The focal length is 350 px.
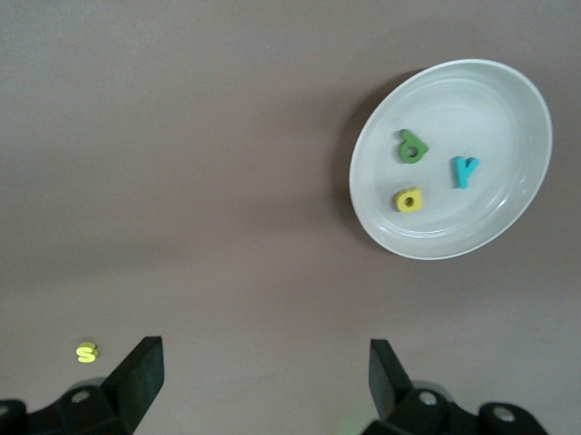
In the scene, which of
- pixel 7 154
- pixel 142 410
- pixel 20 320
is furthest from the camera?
pixel 20 320

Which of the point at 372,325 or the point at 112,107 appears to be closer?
the point at 112,107

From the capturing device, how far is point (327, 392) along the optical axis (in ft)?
1.608

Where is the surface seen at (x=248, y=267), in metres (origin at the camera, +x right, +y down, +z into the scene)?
(-0.050, 0.055, 0.393)

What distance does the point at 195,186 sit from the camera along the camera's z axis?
1.142 feet

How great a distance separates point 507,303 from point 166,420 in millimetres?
487

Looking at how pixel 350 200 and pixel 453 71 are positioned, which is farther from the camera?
pixel 350 200

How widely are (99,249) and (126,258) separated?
0.029m

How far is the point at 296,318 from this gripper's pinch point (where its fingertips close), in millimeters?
273

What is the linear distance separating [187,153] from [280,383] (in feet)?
1.083

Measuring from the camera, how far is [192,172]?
1.122 ft

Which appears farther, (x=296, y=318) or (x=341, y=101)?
(x=296, y=318)

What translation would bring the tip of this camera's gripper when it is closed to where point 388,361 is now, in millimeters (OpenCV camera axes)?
(45, -8, -37)

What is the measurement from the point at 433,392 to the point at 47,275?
0.410 meters

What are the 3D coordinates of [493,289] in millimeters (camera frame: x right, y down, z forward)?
(249, 88, 434)

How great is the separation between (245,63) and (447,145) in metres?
0.208

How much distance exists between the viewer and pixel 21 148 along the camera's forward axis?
0.319 metres

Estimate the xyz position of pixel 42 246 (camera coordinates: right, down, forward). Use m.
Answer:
(-0.261, 0.029, 0.362)

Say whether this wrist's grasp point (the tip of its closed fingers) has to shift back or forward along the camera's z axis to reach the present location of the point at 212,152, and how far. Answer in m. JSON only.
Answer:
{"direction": "forward", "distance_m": 0.172}

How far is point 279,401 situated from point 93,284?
292mm

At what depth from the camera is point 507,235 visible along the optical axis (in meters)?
0.402

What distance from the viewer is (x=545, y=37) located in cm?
31.6

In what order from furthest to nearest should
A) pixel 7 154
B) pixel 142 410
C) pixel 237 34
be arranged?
1. pixel 7 154
2. pixel 237 34
3. pixel 142 410

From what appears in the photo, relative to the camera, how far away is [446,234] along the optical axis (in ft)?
1.257

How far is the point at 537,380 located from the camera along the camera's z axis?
0.512 m

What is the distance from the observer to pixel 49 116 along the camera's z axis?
12.20 inches

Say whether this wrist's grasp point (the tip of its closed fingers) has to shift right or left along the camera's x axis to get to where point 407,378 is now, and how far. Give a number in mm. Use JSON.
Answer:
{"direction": "right", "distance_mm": 49}
